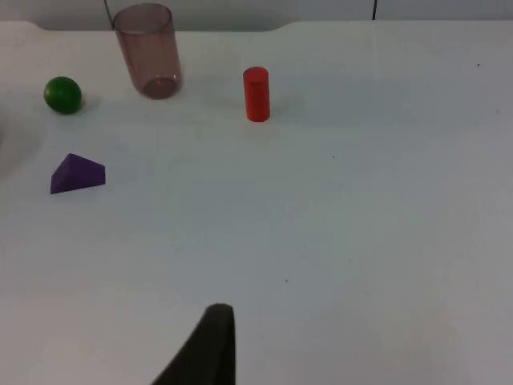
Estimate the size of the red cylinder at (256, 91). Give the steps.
Real span: about 6.4 cm
Opposite edges: (255, 66), (258, 121)
Apparent span = sqrt((258 - 255)^2 + (121 - 66)^2) = 55 px
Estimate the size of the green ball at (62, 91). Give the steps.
Real span: about 4.4 cm
Opposite edges: (62, 77), (62, 113)
Apparent span = 113 - 77 = 36 px
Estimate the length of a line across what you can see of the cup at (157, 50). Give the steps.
Real span: about 6.3 cm
Opposite edges: (124, 56), (176, 47)
Apparent span = sqrt((176 - 124)^2 + (56 - 47)^2) = 53 px
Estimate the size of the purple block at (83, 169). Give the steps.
Real span: about 5.4 cm
Opposite edges: (52, 175), (102, 166)
Apparent span = sqrt((102 - 52)^2 + (175 - 166)^2) = 51 px
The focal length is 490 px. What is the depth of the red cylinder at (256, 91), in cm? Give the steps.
Distance from the camera = focal length * real span / apparent span = 490 * 6.4 / 55 = 57.0 cm
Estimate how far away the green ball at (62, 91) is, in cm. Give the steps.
Distance from the camera = focal length * real span / apparent span = 490 * 4.4 / 36 = 59.9 cm
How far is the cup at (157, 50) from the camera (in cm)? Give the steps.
Distance from the camera = focal length * real span / apparent span = 490 * 6.3 / 53 = 58.2 cm
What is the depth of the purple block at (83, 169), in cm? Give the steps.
Distance from the camera = focal length * real span / apparent span = 490 * 5.4 / 51 = 51.9 cm
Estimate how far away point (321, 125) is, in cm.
58.7
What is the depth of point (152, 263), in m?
0.467
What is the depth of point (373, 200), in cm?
50.5
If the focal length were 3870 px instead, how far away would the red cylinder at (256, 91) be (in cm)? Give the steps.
Distance from the camera = focal length * real span / apparent span = 3870 * 6.4 / 55 = 450.3 cm
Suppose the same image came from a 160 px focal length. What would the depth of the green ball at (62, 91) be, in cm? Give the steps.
Distance from the camera = focal length * real span / apparent span = 160 * 4.4 / 36 = 19.6 cm
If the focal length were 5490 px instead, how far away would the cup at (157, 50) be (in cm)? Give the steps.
Distance from the camera = focal length * real span / apparent span = 5490 * 6.3 / 53 = 652.6 cm
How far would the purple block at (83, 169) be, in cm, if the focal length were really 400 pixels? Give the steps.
Distance from the camera = focal length * real span / apparent span = 400 * 5.4 / 51 = 42.4 cm
